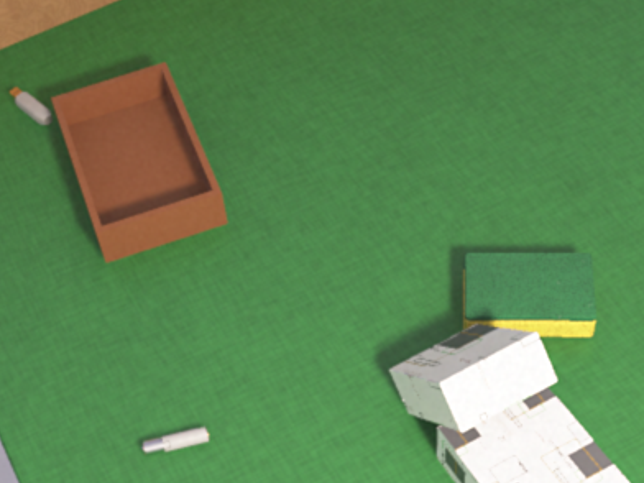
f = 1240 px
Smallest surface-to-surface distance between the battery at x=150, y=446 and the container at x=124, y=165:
6.7 inches
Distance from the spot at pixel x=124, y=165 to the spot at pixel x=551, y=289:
14.0 inches
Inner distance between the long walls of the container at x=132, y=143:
3.5 inches
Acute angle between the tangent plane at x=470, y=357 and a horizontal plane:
45°
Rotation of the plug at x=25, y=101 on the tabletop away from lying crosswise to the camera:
46°
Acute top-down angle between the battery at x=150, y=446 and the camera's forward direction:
81°
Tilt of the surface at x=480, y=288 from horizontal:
0°
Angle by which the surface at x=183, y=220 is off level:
90°
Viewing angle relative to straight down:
40°
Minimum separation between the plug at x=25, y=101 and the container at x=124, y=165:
0.4 inches
